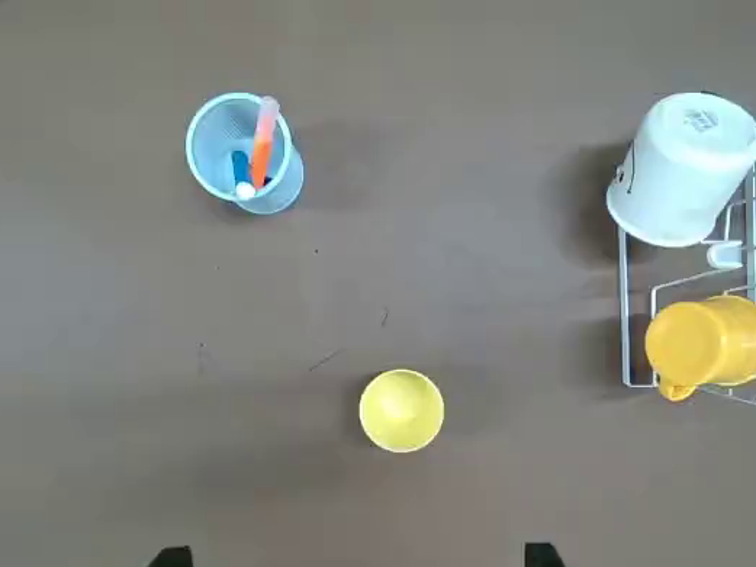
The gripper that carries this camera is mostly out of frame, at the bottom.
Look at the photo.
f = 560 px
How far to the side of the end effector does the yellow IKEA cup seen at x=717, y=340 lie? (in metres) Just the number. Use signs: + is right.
0.248
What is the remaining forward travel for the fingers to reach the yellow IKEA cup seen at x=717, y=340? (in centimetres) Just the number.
26.7
